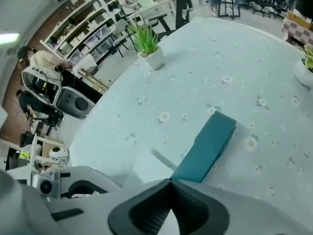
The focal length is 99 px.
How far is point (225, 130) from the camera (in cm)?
10.9
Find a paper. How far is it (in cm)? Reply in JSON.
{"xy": [146, 166], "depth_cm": 16.3}
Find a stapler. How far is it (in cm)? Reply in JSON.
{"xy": [207, 146], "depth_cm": 10.7}
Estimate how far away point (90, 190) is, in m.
0.108
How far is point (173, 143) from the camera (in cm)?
16.3
